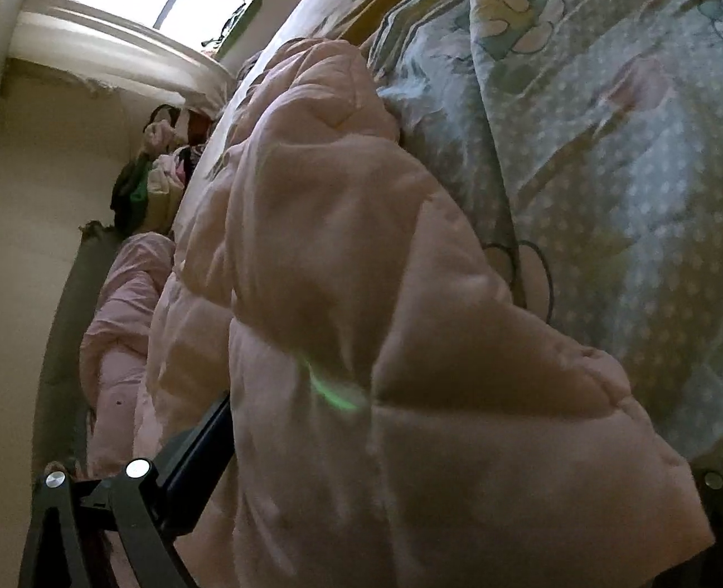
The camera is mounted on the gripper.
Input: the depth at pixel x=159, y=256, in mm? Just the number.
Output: 1104
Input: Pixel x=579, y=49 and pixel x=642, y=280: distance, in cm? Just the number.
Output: 10.8
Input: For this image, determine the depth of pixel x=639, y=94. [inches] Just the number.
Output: 3.0
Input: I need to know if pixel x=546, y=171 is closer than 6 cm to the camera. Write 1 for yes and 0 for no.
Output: 0
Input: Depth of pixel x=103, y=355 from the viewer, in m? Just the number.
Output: 0.840
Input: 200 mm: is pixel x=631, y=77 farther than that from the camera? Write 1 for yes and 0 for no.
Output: 0
